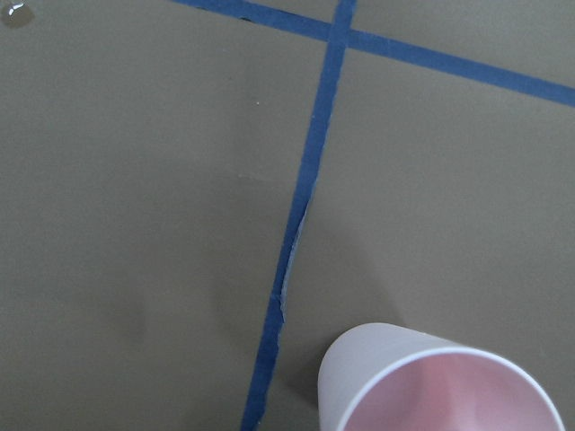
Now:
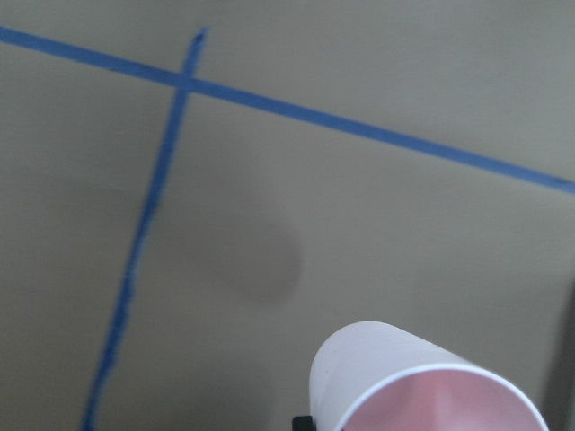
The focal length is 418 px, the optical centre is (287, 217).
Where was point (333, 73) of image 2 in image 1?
out of view
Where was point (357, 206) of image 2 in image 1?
out of view
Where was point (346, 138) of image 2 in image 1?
out of view
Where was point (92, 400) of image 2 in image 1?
out of view
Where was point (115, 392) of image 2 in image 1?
out of view
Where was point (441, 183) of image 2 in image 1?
out of view
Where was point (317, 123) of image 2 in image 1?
out of view
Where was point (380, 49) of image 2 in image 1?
out of view
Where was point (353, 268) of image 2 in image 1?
out of view
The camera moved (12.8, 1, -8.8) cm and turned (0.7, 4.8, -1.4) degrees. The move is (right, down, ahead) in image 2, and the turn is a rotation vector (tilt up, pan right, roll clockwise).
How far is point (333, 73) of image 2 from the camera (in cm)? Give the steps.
Match in image 1: out of view, so can't triangulate
Depth: about 32.4 cm
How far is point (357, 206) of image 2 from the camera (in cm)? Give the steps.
Match in image 1: out of view, so can't triangulate
Depth: about 32.5 cm
